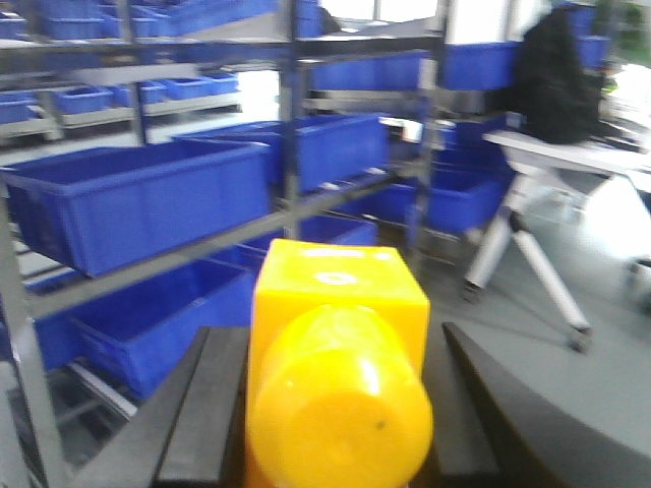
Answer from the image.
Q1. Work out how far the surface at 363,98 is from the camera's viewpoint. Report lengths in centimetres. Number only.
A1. 201.7

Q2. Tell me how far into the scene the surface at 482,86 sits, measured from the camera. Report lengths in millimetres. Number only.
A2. 1715

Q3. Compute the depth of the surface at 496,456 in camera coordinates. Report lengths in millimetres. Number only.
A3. 78

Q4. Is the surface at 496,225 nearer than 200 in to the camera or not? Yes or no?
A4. yes

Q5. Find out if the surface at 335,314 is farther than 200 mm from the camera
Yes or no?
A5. no

